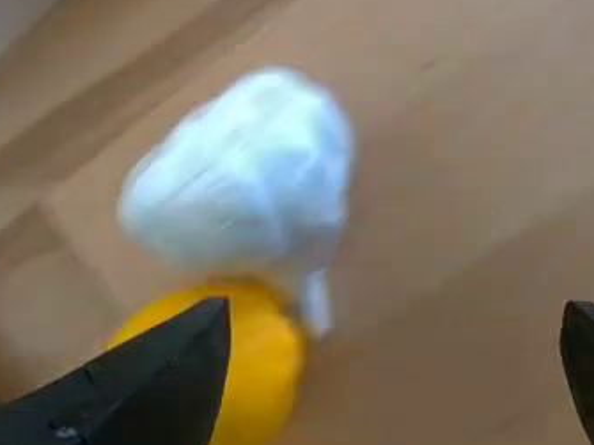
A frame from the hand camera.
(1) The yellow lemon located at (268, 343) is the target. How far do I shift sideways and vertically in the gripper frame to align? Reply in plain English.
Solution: To line the gripper up with the yellow lemon located at (268, 343) in its own frame, it should move 26 mm left and 26 mm down.
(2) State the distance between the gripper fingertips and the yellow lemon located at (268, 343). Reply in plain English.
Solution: About 52 mm from the yellow lemon located at (268, 343).
